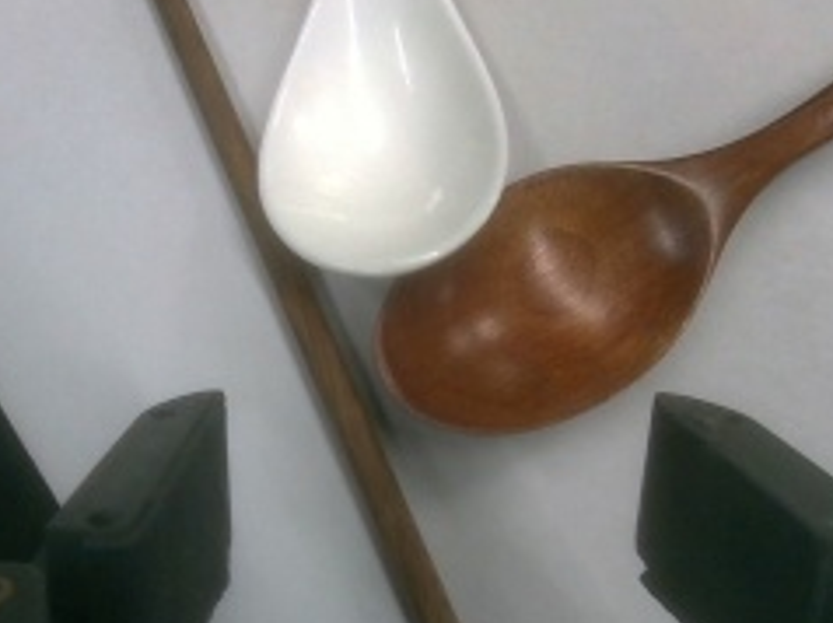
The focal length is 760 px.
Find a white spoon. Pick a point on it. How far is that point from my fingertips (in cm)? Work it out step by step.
Where the fingertips would meet: at (426, 451), depth: about 11.2 cm
White spoon: at (386, 131), depth: about 13.3 cm
Ahead = object depth - fingertip depth = 13.3 - 11.2 = 2.1 cm
Right of the fingertips: about -0.5 cm
Down from the fingertips: about -5.4 cm
Total distance = sqrt(ahead^2 + right^2 + down^2) = sqrt(2.1^2 + (-0.5)^2 + (-5.4)^2) = 5.8 cm
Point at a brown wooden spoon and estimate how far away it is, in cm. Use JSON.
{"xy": [523, 330], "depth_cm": 12.2}
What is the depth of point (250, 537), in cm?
13.8
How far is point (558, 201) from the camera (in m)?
0.129
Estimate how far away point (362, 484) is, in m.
0.138
